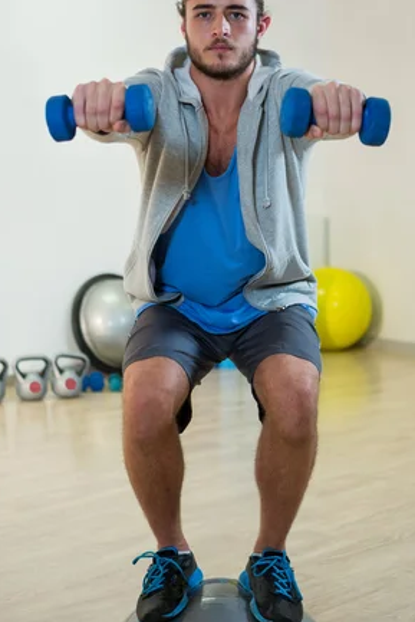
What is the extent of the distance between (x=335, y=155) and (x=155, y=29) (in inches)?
58.9

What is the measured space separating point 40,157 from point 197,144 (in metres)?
3.24

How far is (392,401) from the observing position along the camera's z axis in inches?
188

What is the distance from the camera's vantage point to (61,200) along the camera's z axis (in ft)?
17.8

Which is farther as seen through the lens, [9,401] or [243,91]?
[9,401]

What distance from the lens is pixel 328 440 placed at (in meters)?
4.04

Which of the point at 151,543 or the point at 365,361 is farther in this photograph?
the point at 365,361

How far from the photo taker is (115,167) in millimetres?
5629

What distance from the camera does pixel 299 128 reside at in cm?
199

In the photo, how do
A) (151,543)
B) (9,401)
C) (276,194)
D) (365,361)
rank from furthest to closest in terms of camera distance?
1. (365,361)
2. (9,401)
3. (151,543)
4. (276,194)

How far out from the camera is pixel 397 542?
9.33ft

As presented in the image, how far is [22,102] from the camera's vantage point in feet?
17.2

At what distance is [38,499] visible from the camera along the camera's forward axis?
3.35m

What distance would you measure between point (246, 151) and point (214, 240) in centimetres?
18

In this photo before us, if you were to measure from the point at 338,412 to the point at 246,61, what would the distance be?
2534 mm

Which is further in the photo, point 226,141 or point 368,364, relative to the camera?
point 368,364

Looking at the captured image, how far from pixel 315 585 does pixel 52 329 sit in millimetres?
3100

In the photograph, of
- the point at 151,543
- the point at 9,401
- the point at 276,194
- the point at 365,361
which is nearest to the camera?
the point at 276,194

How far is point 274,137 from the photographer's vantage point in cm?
218

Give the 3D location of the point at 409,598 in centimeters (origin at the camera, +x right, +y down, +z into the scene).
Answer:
(44, 62, 245)

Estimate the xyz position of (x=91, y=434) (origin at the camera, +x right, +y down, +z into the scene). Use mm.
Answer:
(-441, 467, 4265)

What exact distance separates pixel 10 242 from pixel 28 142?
1.57 feet

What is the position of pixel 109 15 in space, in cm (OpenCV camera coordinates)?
(-49, -149, 558)
